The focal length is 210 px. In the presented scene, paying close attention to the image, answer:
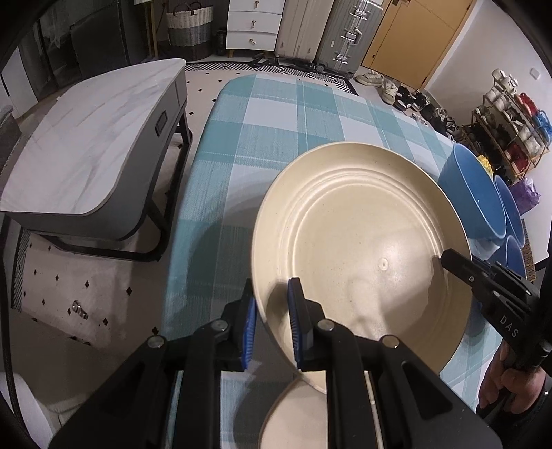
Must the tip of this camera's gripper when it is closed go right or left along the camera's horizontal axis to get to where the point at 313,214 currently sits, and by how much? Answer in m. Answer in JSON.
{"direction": "right", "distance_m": 0.029}

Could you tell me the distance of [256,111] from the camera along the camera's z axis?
274mm

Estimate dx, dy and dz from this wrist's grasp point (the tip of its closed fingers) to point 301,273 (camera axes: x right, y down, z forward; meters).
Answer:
(0.018, -0.005, 0.009)

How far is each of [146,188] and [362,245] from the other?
1.522 feet

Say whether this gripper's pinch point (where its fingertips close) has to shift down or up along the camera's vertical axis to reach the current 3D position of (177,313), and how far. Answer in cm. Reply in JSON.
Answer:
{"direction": "down", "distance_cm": 3.9}

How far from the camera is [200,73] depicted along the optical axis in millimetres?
1011

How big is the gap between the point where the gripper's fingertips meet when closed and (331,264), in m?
0.045

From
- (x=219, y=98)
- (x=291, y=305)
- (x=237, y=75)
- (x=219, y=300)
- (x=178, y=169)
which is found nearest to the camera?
(x=291, y=305)

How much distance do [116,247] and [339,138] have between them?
27.69 inches

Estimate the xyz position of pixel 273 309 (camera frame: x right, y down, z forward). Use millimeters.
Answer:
(-1, 46, 115)

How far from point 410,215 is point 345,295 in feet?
0.332

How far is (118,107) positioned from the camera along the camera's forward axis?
0.358 meters

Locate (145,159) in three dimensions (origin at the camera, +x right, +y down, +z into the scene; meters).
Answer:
(-0.289, -0.155, 0.393)

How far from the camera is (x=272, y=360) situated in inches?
6.27

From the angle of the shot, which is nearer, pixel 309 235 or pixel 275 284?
pixel 275 284

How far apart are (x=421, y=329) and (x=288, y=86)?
39.9cm

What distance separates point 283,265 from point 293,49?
62.38 inches

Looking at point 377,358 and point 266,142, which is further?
point 266,142

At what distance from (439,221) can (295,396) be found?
0.203 meters

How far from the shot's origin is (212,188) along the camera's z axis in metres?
0.214

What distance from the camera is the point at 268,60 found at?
1152 millimetres

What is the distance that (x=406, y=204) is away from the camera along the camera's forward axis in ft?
0.557

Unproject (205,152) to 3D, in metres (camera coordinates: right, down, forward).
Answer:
(-0.081, -0.091, 0.230)

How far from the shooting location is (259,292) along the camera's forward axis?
0.106 m

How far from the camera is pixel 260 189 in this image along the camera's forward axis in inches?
8.78

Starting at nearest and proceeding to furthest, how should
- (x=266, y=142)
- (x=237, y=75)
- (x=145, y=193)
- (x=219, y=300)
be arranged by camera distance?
(x=219, y=300) → (x=266, y=142) → (x=145, y=193) → (x=237, y=75)

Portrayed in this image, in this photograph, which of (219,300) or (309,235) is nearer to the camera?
(309,235)
